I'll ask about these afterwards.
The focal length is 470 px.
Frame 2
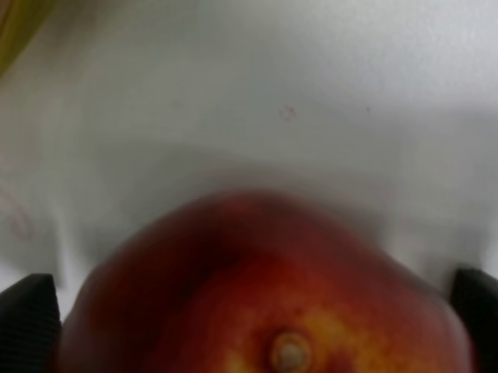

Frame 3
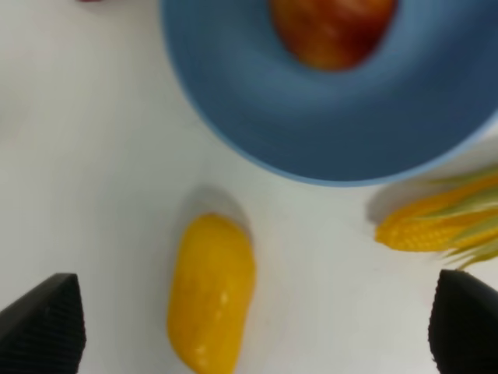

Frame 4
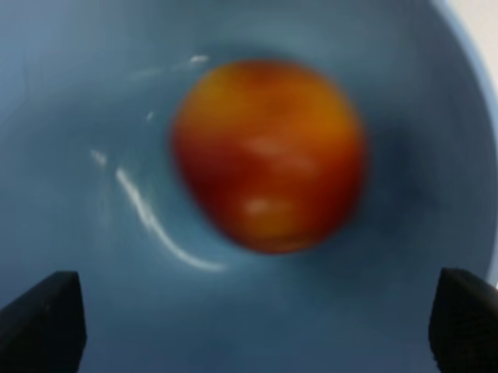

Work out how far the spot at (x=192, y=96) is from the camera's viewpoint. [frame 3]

about 28 cm

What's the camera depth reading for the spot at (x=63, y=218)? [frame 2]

about 12 cm

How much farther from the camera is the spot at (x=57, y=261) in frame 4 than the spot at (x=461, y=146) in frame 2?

12 cm

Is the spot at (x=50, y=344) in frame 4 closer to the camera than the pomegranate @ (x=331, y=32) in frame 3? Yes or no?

yes

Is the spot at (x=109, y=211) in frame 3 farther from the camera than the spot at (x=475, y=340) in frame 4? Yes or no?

yes

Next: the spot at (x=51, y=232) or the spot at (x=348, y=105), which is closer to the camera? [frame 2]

the spot at (x=348, y=105)

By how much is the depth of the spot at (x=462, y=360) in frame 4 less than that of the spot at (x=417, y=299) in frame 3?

22 cm

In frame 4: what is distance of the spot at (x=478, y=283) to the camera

about 11 cm

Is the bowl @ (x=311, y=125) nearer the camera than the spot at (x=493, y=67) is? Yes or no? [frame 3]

no

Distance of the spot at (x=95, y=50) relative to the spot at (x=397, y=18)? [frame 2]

about 6 cm

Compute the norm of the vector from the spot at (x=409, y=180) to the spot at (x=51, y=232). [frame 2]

about 9 cm

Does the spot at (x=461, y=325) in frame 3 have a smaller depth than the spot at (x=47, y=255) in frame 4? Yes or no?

yes

